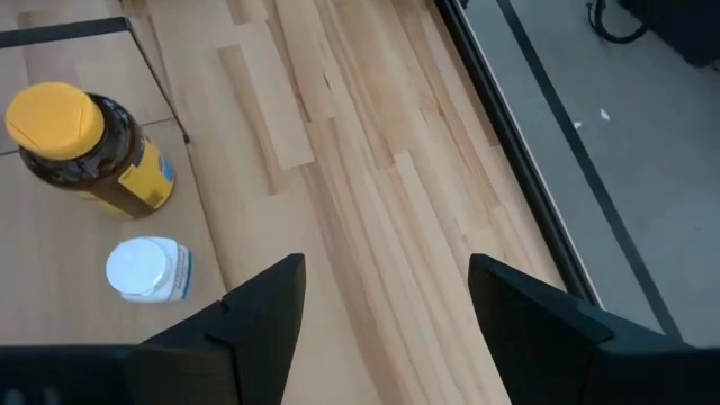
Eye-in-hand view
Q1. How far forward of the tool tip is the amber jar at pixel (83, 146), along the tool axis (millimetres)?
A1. 134

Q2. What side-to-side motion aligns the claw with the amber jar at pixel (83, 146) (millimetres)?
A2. left by 185

